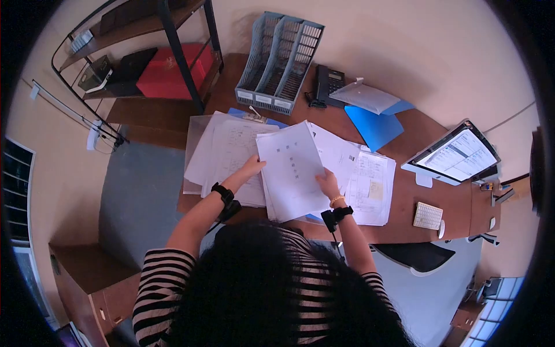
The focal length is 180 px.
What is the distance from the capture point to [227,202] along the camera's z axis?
42.2cm

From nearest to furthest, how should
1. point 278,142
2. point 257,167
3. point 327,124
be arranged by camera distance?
1. point 257,167
2. point 278,142
3. point 327,124

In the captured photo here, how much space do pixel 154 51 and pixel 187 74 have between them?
0.341 m

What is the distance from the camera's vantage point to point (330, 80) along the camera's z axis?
2.292 ft

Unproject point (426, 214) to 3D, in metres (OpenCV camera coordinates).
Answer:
(0.771, 0.212, 0.624)

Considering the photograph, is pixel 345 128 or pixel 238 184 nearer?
pixel 238 184

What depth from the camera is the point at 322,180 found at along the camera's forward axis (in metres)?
0.527

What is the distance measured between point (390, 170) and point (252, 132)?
61.4 cm

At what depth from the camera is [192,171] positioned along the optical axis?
60.5 cm

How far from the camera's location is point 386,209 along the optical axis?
0.630 meters

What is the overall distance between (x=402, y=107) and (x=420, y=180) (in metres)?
0.390

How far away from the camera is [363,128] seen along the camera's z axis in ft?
2.274

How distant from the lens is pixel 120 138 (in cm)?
117.4

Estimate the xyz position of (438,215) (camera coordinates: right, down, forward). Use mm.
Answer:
(895, 236, 624)

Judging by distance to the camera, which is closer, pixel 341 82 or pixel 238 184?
pixel 238 184

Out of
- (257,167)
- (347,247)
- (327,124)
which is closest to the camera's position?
(347,247)

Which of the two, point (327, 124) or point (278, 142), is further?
point (327, 124)

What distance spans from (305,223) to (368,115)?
0.568m

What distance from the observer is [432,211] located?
2.048 feet

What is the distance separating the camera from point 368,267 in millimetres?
350

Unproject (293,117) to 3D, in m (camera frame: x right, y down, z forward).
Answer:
(0.082, -0.222, 0.691)

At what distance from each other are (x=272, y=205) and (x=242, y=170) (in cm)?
19.2

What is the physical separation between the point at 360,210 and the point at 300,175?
282 mm
